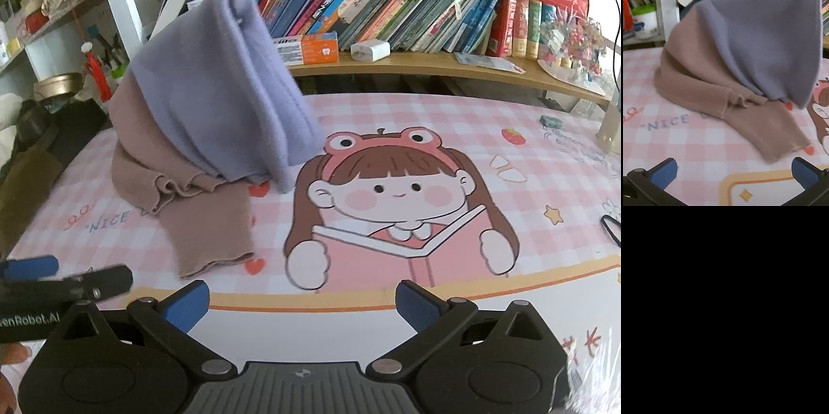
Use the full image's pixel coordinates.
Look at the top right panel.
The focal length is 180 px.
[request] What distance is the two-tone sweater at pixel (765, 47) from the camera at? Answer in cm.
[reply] 25.3
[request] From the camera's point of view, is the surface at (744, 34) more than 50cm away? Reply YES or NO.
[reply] NO
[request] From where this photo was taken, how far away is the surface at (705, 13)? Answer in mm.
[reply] 247
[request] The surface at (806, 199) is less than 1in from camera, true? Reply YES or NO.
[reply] NO
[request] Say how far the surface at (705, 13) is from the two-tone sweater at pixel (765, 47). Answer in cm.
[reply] 10.6
